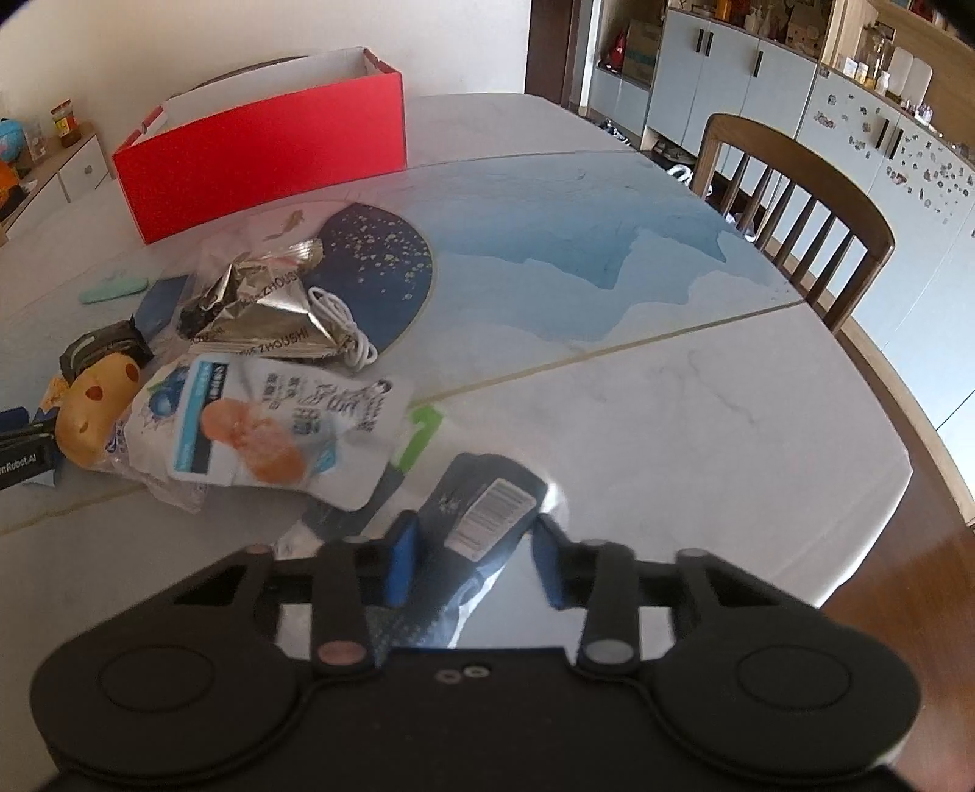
Measured point to point, the barcode at (x=503, y=504) and the red box at (x=259, y=136) are 38cm apart.
Between the barcode at (x=503, y=504) and the red box at (x=259, y=136), the more distant from the lens is the red box.
The estimate for the length of the barcode at (x=503, y=504) is 3cm.
Relative to the camera, the white snack bag at (x=255, y=421) sits at a depth of 19cm.
